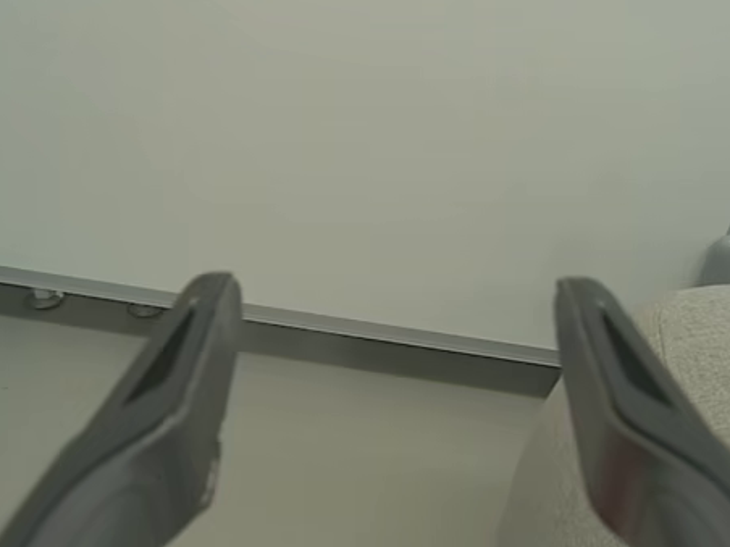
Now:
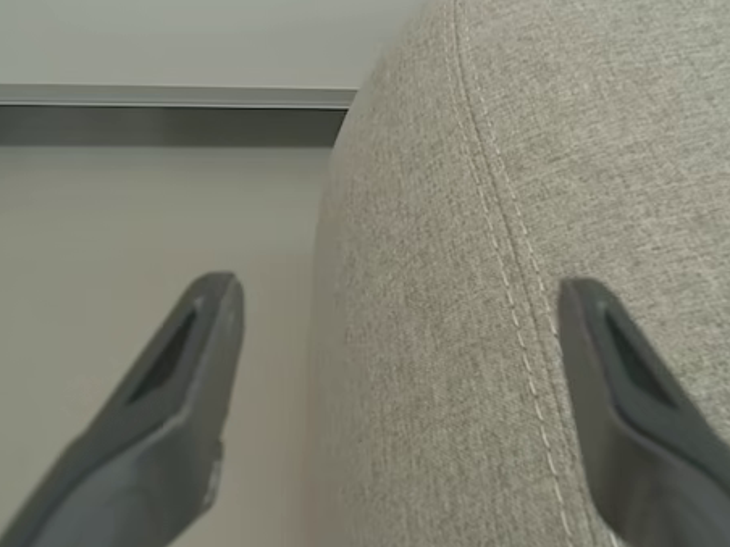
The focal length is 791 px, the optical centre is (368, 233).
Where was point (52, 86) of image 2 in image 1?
[290, 312]
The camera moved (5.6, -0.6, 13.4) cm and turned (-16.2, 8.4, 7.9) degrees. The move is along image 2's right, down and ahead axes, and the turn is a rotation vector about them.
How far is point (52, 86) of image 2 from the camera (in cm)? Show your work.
Same point in image 1: (290, 312)
Lens distortion: small
With the camera's turn undone = (290, 312) rotated by (16.2, -8.4, -7.9) degrees = (165, 105)
Shift in x = 165 − 52 = 113 px
Pixels from centre = 165 − 368 = -203 px
Depth = (focal length × move right − pixels from centre × move ahead) / shift = (791 × 5.6 − (-203) × 13.4) / 113 = (4429.6 − (-2720.2)) / 113 = 7149.8 / 113 = 63.3 cm
